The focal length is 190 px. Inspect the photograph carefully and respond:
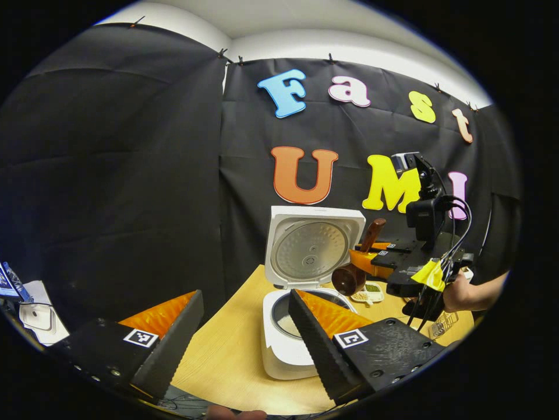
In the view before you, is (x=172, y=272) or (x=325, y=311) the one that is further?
(x=172, y=272)

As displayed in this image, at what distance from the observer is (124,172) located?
18.17 inches

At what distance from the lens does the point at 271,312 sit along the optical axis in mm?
363

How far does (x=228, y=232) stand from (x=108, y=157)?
2.418 ft

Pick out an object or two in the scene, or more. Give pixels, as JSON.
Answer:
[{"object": "white rice cooker", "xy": [283, 350]}, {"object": "wire mesh holder", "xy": [442, 324]}, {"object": "wooden spoon", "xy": [349, 279]}]

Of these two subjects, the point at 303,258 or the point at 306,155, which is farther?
the point at 306,155

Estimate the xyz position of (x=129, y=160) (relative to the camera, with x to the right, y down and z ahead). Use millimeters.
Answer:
(-515, -206, 472)

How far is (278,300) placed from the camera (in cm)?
40.5

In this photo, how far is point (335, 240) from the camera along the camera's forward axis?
1.449 feet

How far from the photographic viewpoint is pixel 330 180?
2.909ft

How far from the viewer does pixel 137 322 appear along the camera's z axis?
0.211 feet

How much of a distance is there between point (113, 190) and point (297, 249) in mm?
619

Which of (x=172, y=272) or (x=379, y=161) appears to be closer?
(x=172, y=272)

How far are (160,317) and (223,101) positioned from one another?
113.6 cm

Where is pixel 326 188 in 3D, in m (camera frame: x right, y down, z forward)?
(0.234, -0.122, 0.895)

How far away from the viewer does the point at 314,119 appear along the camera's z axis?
850mm

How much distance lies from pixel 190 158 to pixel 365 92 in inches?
39.64

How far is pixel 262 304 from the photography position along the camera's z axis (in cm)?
55.2
